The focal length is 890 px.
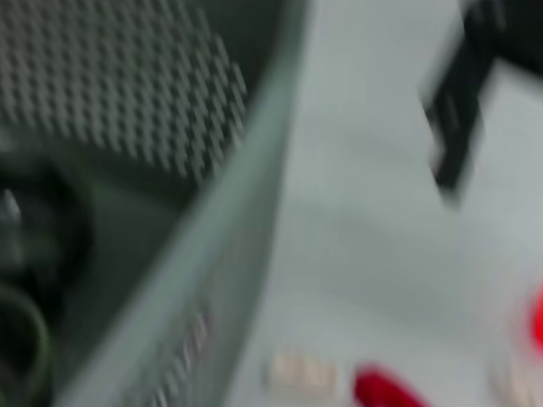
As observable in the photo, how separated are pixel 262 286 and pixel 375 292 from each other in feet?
0.235

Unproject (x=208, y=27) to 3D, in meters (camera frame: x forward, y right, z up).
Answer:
(0.422, -0.030, 0.083)

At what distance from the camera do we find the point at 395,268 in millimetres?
483

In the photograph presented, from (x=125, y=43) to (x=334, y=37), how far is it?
25.0cm

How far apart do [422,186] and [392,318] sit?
0.112 meters

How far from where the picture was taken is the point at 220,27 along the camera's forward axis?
0.419 meters

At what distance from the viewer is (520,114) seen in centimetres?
60.7

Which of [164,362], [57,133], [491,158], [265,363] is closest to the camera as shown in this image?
[164,362]

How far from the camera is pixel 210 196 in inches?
10.75

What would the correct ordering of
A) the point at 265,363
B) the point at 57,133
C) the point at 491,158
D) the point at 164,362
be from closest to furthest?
the point at 164,362, the point at 265,363, the point at 57,133, the point at 491,158

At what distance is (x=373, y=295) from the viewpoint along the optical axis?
466 millimetres

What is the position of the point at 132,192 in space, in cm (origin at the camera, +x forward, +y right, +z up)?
(49.2, -7.7, 0.6)

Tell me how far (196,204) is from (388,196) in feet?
0.390

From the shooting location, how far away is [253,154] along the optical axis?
0.953 feet

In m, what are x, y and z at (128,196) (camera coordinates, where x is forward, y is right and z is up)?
(0.493, -0.079, 0.004)

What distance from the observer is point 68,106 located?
476mm

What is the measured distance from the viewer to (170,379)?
0.935 ft

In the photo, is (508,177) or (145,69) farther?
(508,177)

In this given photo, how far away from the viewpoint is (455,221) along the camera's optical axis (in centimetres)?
51.7

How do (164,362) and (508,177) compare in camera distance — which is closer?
(164,362)

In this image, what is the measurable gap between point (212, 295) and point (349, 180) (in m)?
0.240

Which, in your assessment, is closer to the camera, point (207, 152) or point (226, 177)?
point (226, 177)

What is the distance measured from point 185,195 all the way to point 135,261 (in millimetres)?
47
